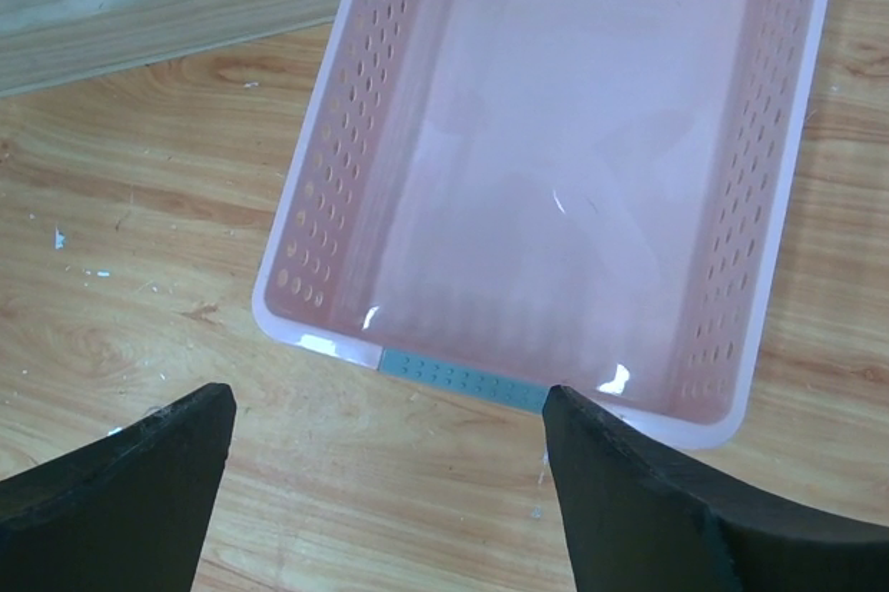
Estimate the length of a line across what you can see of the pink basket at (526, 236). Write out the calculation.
True size ≈ 20.7 cm
Opposite edges: (305, 122), (784, 219)
Size in pixels = √((784 − 305)² + (219 − 122)²) = 489 px
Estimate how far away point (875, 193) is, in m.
0.317
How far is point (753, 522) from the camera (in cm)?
6.9
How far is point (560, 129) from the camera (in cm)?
34.9
